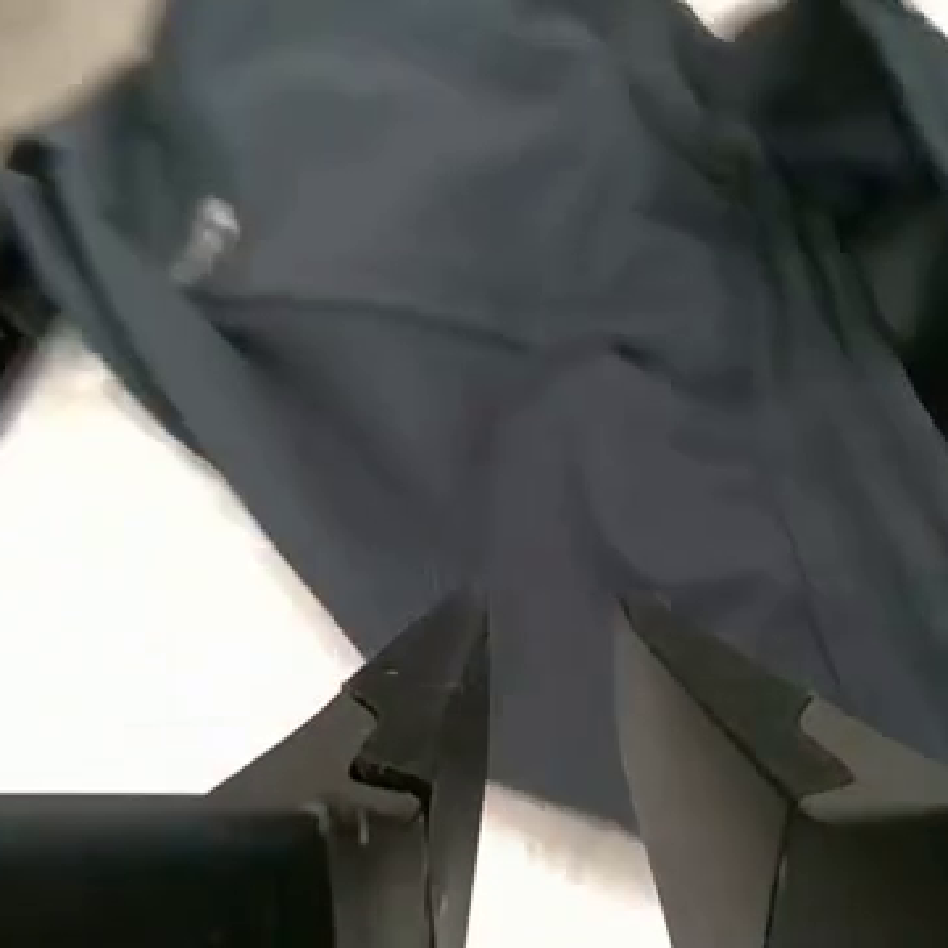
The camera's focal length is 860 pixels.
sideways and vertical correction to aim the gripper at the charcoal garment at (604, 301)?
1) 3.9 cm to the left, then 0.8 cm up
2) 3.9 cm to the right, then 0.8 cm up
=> 2) 3.9 cm to the right, then 0.8 cm up
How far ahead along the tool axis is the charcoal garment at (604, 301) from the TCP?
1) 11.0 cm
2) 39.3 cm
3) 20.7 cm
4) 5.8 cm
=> 3) 20.7 cm
